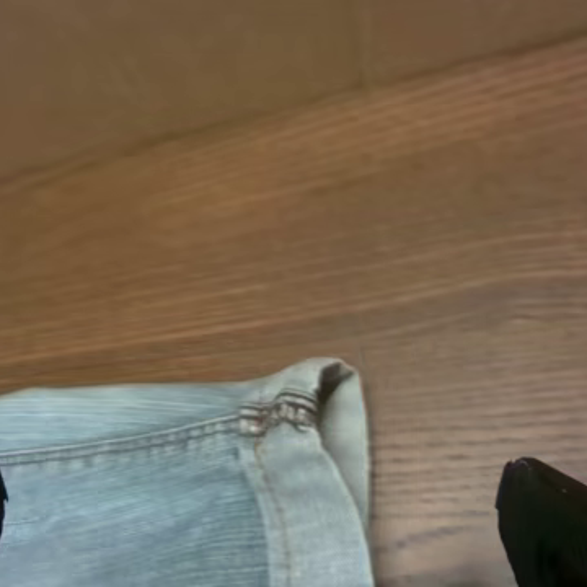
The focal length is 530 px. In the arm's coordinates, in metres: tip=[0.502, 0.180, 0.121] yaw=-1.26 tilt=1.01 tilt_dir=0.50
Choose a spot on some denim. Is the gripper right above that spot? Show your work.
Denim: pixel (191, 483)
Going straight down, the gripper lands at: (344, 553)
Offset right in the picture ≈ -0.066 m
Offset up in the picture ≈ 0.031 m
Picture right, in the arm's axes = (cos(yaw), sin(yaw)) = (cos(-1.26), sin(-1.26)) = (0.306, -0.952)
Picture up, in the arm's axes = (-sin(yaw), cos(yaw)) = (0.952, 0.306)
Move = offset right · picture right + offset up · picture up = -0.066 · (0.306, -0.952) + 0.031 · (0.952, 0.306) = (0.009, 0.072) m
New position = tip + move = (0.502, 0.180) + (0.009, 0.072) = (0.511, 0.252) m
Length of the move = √(0.009² + 0.072²) = 0.073 m
Lined up (within 0.02 m)? 0.073 ≥ 0.02, so no
